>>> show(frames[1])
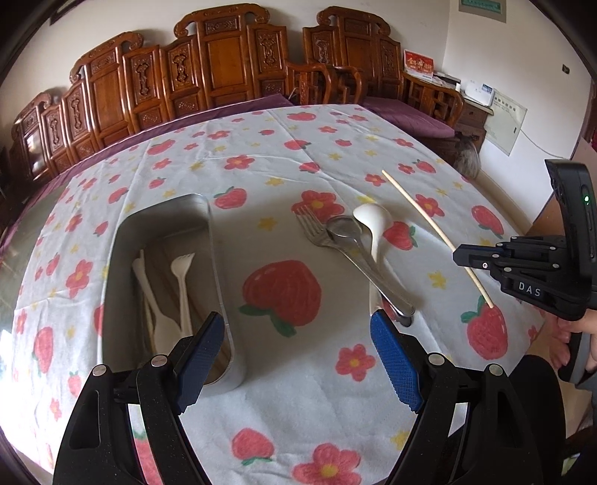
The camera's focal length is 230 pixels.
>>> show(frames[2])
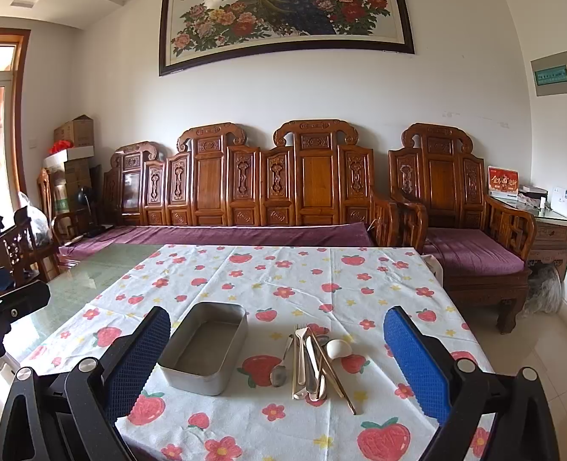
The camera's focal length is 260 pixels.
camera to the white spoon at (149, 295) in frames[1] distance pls Roughly 8.3 in from the viewpoint.
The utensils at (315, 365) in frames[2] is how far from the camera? Somewhere near 16.2 in.
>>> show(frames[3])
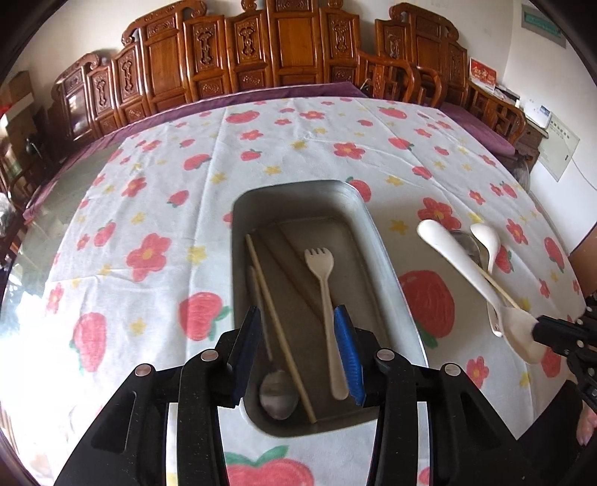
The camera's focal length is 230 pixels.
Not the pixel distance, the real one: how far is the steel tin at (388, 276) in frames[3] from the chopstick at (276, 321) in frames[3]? Somewhere around 4.0 in.
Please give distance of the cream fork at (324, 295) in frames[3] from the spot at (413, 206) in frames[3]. It's about 7.1 in.
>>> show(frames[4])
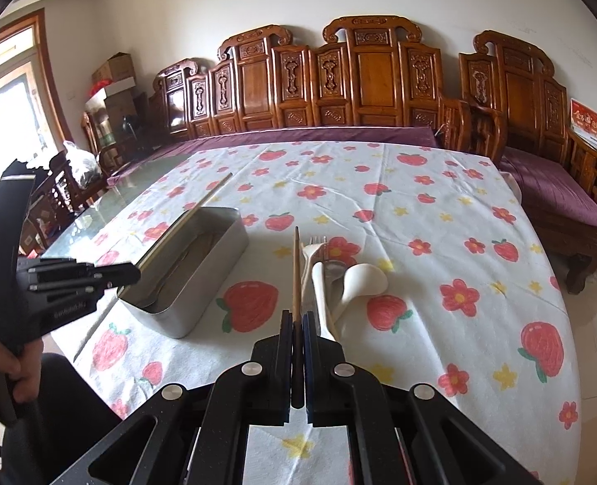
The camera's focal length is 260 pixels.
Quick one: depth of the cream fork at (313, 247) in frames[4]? 12.9 in or so.
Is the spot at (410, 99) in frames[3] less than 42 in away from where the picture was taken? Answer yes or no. Yes.
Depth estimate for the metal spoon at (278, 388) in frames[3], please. The camera is 6.2 in from the metal spoon at (278, 388) in frames[3].
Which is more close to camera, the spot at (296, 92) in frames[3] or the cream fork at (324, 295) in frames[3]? That's the cream fork at (324, 295) in frames[3].
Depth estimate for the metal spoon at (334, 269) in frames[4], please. The depth is 12.4 in.
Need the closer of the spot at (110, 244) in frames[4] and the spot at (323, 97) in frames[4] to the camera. The spot at (110, 244) in frames[4], it seems.
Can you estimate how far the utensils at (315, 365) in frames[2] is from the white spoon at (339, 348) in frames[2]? Estimated: 2.2 in.
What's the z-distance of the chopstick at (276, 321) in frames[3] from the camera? Maybe 7.6 in.
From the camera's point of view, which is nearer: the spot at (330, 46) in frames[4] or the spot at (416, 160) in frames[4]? That's the spot at (416, 160) in frames[4].
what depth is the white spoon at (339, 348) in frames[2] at Looks like 17.3 in.
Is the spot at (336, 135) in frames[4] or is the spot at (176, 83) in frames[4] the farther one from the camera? The farther one is the spot at (176, 83) in frames[4].
